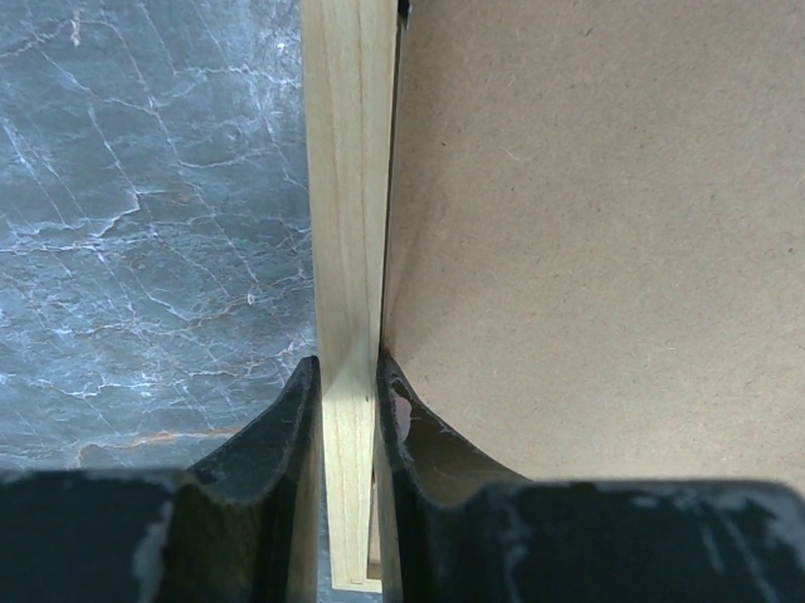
aligned with the brown board located at x=635, y=269 within 3.3 centimeters?
no
depth of the wooden strip located at x=365, y=57
I need it in centimeters. Roughly is fine. Reply in plain English.
The wooden strip located at x=365, y=57 lies at roughly 9 centimeters from the camera.
